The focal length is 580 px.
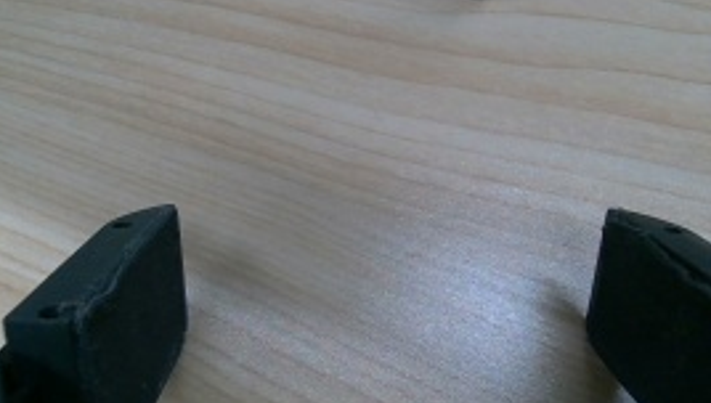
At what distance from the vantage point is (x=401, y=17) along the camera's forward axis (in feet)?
0.469

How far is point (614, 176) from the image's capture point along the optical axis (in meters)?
0.122

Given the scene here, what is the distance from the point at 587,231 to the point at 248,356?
7.0 cm

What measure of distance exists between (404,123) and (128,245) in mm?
70

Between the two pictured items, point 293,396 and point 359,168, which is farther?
point 359,168

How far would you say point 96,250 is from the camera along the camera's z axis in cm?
7.5

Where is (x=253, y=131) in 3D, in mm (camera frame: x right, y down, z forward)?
(-22, -15, 125)

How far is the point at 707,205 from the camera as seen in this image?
0.120 metres

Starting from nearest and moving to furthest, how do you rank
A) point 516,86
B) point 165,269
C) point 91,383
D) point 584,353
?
point 91,383 → point 165,269 → point 584,353 → point 516,86

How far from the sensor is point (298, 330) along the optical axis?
0.342ft

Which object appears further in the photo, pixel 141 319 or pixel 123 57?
pixel 123 57

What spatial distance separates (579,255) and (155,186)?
8.6cm

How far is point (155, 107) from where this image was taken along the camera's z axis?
128 millimetres

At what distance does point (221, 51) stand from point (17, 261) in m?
0.064

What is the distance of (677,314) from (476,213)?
0.159 feet

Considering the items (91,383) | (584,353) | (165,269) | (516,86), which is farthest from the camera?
(516,86)

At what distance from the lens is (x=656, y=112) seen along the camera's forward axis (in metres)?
0.131

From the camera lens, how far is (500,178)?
4.77 inches

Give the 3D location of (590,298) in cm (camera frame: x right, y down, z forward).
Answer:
(4.3, 1.8, 10.6)

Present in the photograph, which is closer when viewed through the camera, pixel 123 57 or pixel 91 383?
pixel 91 383

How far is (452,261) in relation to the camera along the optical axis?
11.2 cm

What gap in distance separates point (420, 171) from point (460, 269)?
0.023m

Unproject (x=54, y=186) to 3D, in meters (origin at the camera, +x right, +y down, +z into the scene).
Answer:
(-0.062, -0.003, 0.117)
